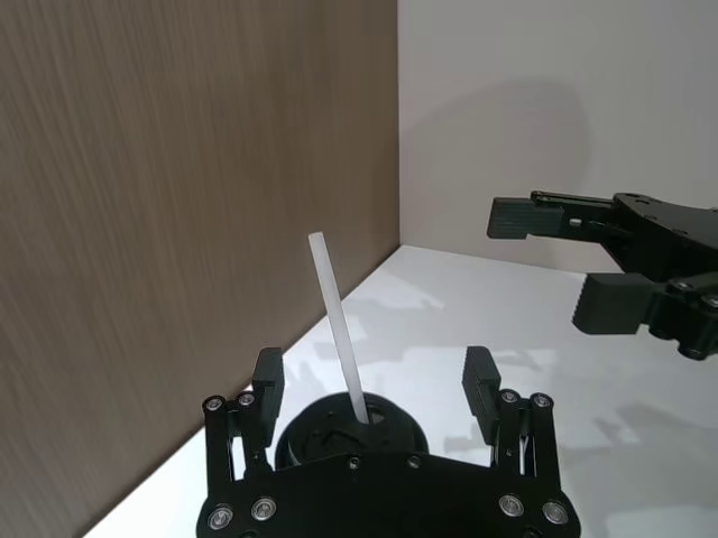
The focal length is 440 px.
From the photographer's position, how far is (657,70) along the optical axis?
50.5 cm

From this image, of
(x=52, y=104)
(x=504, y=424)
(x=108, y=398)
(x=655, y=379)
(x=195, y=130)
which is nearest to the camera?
(x=504, y=424)

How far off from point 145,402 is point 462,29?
22.41 inches

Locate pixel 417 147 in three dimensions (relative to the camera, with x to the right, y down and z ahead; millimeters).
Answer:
(91, -190, 675)

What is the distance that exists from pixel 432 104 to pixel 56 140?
1.656ft

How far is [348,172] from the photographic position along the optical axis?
56.0 cm

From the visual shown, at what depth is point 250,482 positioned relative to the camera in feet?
0.392

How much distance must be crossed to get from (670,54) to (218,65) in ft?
1.617

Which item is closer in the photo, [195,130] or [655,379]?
[195,130]

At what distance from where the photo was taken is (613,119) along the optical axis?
0.546 metres

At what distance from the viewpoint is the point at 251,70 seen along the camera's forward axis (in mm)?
377

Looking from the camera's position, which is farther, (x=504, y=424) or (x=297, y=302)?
(x=297, y=302)

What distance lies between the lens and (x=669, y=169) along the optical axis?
543 millimetres

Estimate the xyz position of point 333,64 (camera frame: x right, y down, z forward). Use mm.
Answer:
(-27, -229, 485)

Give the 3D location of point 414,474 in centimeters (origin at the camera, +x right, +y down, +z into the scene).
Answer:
(1.6, 5.6, 12.1)

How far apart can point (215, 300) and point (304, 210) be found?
0.150 meters

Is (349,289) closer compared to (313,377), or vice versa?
(313,377)

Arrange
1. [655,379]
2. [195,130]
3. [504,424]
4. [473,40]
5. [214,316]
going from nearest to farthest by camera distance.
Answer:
1. [504,424]
2. [195,130]
3. [214,316]
4. [655,379]
5. [473,40]

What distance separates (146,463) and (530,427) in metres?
0.331

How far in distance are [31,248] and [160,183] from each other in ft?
0.314

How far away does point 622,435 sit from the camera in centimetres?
37.7

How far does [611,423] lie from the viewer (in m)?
0.389

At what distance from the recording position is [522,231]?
209mm
